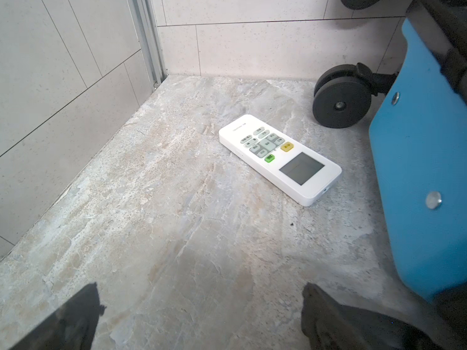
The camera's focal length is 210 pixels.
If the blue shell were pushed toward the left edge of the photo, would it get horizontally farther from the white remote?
no
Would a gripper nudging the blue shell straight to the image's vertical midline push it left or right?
left
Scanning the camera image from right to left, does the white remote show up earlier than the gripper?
yes
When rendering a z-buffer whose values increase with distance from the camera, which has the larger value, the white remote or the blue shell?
the white remote
